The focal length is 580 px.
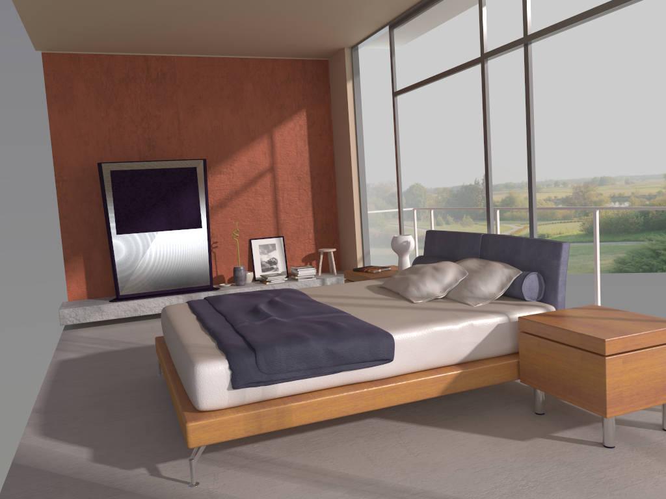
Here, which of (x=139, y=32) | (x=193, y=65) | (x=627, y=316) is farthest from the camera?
(x=193, y=65)

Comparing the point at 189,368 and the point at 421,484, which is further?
the point at 189,368

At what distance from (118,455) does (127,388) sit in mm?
1189

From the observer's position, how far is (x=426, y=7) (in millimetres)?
5653

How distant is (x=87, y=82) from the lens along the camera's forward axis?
674 cm

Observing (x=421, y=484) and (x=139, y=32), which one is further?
(x=139, y=32)

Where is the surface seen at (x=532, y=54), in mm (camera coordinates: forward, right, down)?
(22123, 7671, -7471)

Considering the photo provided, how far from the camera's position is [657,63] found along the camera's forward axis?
20.8 m

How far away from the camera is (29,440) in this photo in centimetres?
339

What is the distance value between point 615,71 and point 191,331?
22277 mm

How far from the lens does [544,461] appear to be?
274 centimetres

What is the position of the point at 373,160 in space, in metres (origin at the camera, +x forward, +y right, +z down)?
(24.52, 1.73, -3.80)

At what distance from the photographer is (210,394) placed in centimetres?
279

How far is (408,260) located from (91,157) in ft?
13.1

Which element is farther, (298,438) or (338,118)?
(338,118)

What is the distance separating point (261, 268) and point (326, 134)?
2014 millimetres

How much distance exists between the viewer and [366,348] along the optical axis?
9.92 ft

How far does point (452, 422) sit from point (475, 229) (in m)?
21.0

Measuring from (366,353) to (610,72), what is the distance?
22.1 m

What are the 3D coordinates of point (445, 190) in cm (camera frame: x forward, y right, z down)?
(2371, 464, -242)

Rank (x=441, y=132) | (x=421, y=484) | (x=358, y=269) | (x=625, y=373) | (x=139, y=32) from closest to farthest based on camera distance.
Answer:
(x=421, y=484) < (x=625, y=373) < (x=358, y=269) < (x=139, y=32) < (x=441, y=132)

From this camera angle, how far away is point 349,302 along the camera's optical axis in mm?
4036

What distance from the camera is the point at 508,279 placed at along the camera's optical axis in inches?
147
